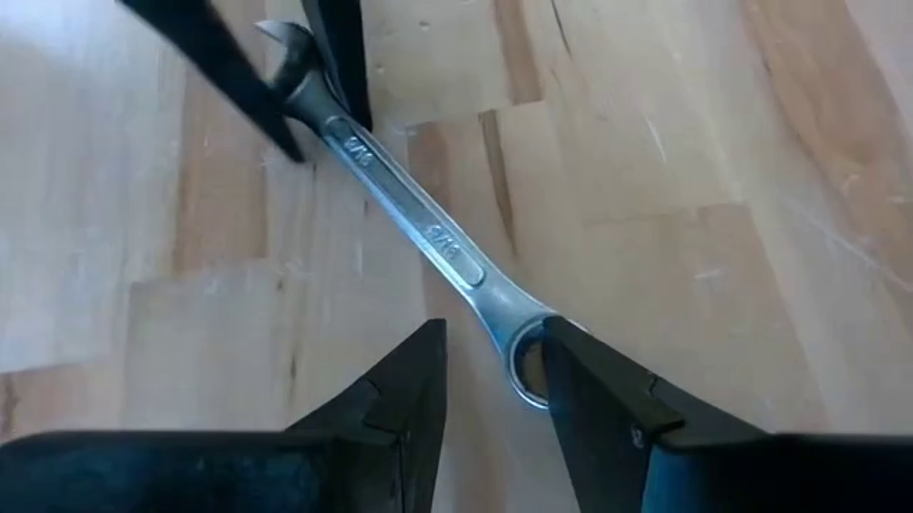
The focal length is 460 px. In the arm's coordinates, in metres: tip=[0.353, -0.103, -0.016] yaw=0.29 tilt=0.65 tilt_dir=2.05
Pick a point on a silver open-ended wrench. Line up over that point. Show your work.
Silver open-ended wrench: pixel (511, 314)
Spot straight below the gripper: (502, 341)
Offset right in the picture ≈ 0.002 m
Offset up in the picture ≈ 0.005 m
Picture right, in the arm's axes = (cos(yaw), sin(yaw)) = (cos(0.29), sin(0.29)) = (0.958, 0.286)
Picture up, in the arm's axes = (-sin(yaw), cos(yaw)) = (-0.286, 0.958)
Move = offset right × picture right + offset up × picture up = 0.002 × (0.958, 0.286) + 0.005 × (-0.286, 0.958) = (0.000, 0.005) m
Goal = tip + move = (0.353, -0.103) + (0.000, 0.005) = (0.353, -0.098) m
Length of the move = √(0.000² + 0.005²) = 0.005 m
Already lined up (within 0.02 m)? 0.005 < 0.02, so yes
